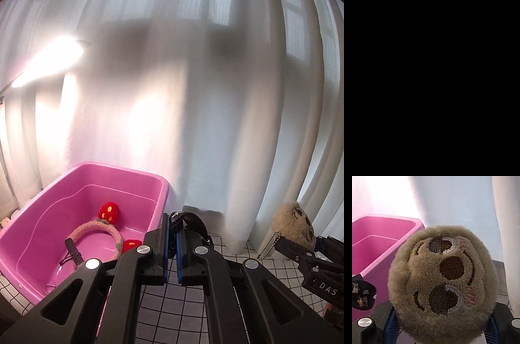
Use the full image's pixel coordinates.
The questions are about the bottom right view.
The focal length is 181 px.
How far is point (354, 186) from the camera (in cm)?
44.9
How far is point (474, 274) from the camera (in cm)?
9.3
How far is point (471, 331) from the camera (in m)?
0.086
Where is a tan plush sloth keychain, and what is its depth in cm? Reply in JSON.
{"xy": [442, 293], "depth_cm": 8.9}
